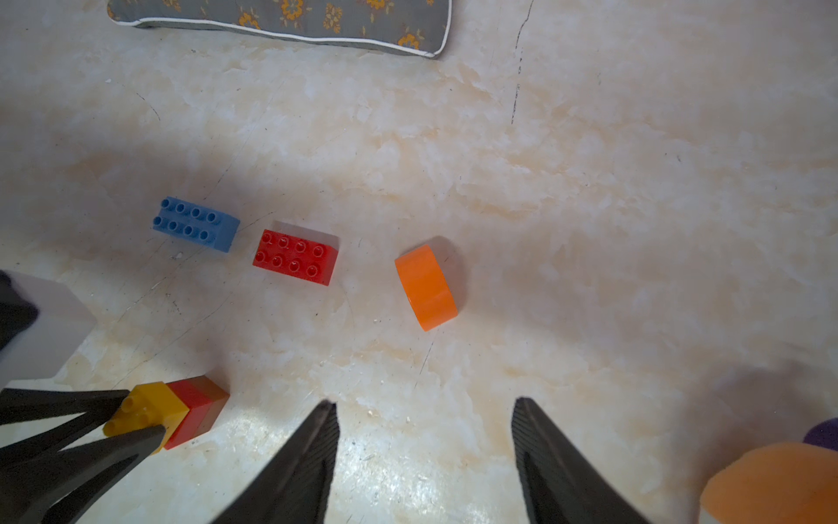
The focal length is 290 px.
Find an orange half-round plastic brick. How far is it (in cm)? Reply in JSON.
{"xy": [423, 282], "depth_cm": 22.9}
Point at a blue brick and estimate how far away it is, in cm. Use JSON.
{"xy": [205, 226], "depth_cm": 26.8}
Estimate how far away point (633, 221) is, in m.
0.266
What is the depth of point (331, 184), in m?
0.290
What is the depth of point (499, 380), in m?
0.245
